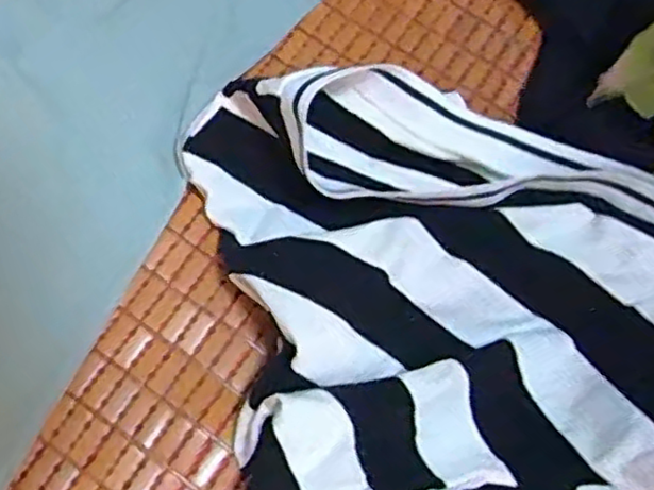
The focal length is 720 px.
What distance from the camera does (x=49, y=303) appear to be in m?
0.461

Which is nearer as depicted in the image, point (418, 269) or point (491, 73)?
point (418, 269)

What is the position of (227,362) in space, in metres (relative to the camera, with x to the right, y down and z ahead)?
(-0.068, 0.078, 0.472)

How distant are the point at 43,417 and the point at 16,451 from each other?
26 mm

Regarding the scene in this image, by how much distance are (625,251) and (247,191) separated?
9.20 inches

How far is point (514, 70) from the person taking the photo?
24.09 inches

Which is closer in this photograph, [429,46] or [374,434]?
[374,434]

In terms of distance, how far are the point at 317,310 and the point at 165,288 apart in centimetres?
11.6

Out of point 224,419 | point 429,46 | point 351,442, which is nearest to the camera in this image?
point 351,442

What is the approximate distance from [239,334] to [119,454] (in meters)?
0.109

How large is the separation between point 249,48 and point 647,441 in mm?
361

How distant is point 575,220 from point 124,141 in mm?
299

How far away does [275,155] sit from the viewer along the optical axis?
0.499 meters

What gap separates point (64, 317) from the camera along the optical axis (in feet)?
1.506

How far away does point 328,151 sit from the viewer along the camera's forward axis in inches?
19.29

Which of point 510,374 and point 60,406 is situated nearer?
point 60,406

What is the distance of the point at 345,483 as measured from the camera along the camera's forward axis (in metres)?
0.422

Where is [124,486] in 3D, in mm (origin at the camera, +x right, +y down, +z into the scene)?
(-126, 150, 432)

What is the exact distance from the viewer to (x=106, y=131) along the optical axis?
19.79 inches

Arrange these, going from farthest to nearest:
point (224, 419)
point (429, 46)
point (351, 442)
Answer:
point (429, 46), point (224, 419), point (351, 442)

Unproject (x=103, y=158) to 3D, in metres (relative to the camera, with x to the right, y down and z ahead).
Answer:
(-0.161, -0.062, 0.498)

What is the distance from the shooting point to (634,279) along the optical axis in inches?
19.04

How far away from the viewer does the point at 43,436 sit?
42.9 centimetres
